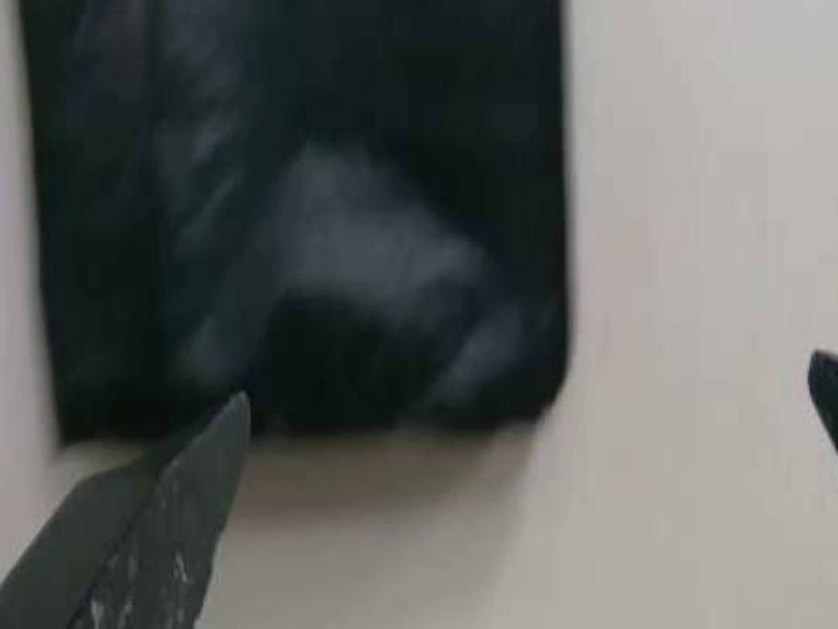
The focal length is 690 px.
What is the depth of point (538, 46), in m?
0.416
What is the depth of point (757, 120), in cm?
46.0
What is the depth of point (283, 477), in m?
0.486
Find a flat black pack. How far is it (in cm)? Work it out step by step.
Location: (292, 124)
Edges: (32, 126), (564, 115)
Size in pixels = √((564 − 32)² + (126 − 115)²) = 532 px
Real size ≈ 31.6 cm
Depth = focal length × real size / size in pixels = 690 × 31.6 / 532 = 41.0 cm
